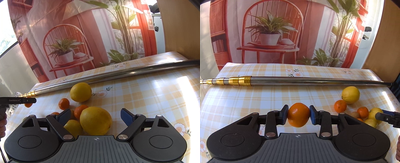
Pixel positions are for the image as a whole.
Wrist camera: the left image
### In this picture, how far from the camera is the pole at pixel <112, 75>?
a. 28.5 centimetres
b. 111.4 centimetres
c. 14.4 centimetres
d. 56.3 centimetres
a.

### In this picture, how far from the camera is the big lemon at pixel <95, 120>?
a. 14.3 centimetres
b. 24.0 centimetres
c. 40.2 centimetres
a.

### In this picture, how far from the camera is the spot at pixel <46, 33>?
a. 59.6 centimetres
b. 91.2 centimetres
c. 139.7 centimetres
a.

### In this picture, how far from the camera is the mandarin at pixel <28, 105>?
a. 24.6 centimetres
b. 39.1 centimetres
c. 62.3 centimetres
a.

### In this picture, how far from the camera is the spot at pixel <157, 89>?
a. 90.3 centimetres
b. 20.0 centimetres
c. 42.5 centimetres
b.

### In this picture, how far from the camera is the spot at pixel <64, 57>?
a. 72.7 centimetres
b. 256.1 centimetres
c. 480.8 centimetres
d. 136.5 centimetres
a.

